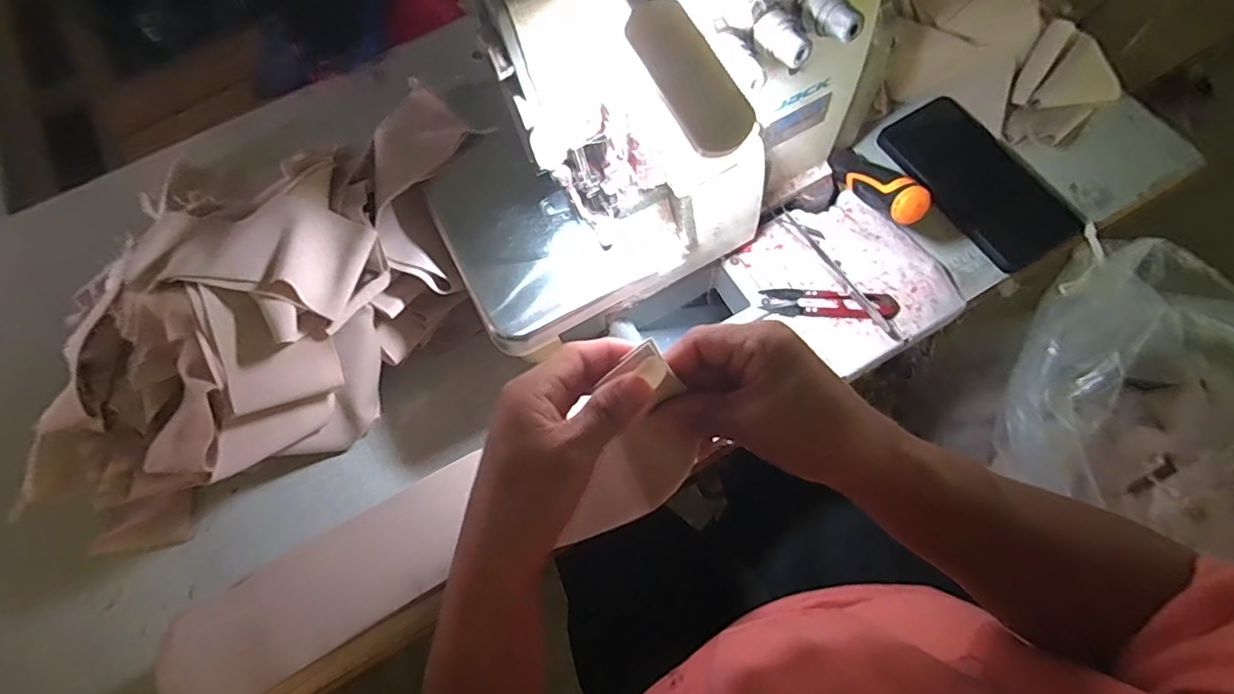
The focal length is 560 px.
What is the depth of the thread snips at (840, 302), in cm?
45.1
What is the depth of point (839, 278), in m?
0.46
